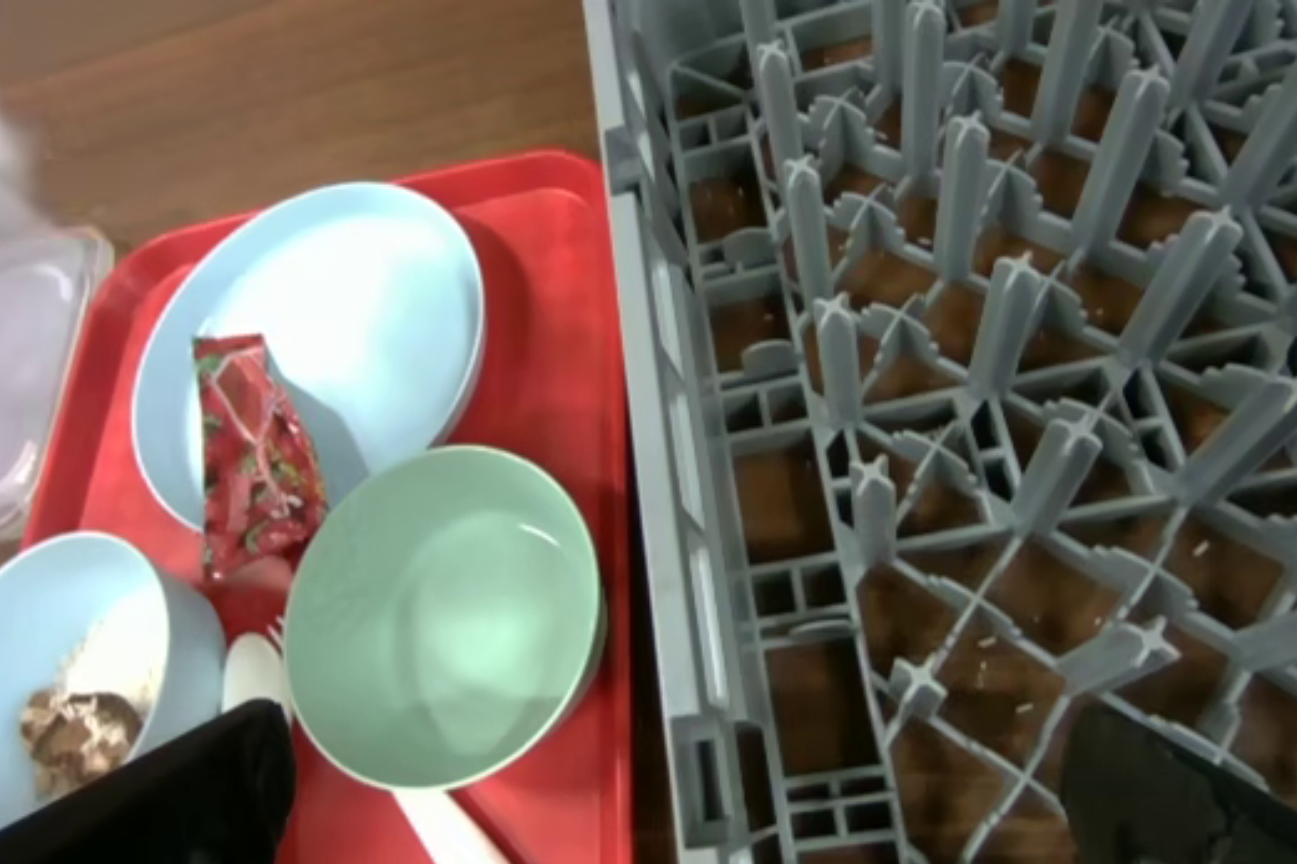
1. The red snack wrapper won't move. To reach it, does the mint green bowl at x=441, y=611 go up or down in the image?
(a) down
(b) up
b
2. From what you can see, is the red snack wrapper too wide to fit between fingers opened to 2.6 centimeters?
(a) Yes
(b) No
a
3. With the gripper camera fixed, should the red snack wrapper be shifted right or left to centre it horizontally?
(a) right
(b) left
a
